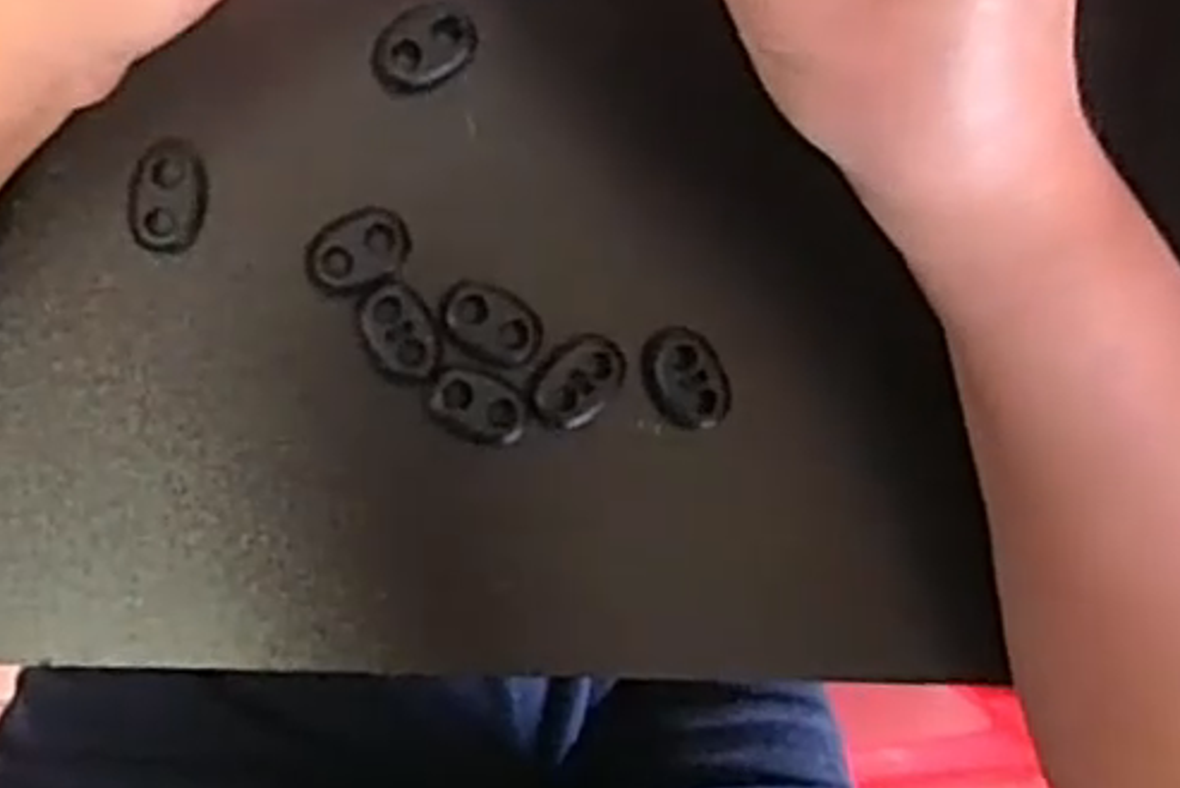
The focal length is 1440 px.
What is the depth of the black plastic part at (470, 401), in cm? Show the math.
Opposite edges: (425, 404), (525, 404)
Physical size ≈ 2.1 cm
Size in the image = 525 - 425 = 100 px
Depth = focal length × physical size / size in the image = 1440 × 2.1 / 100 = 30.2 cm
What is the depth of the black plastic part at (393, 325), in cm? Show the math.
Opposite edges: (401, 282), (401, 382)
Physical size ≈ 2.1 cm
Size in the image = 382 - 282 = 100 px
Depth = focal length × physical size / size in the image = 1440 × 2.1 / 100 = 30.2 cm
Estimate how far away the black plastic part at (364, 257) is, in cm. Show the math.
Opposite edges: (306, 251), (410, 251)
Physical size ≈ 2.2 cm
Size in the image = 410 - 306 = 104 px
Depth = focal length × physical size / size in the image = 1440 × 2.2 / 104 = 30.5 cm
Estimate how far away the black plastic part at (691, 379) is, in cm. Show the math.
Opposite edges: (687, 328), (687, 431)
Physical size ≈ 2.2 cm
Size in the image = 431 - 328 = 103 px
Depth = focal length × physical size / size in the image = 1440 × 2.2 / 103 = 30.8 cm
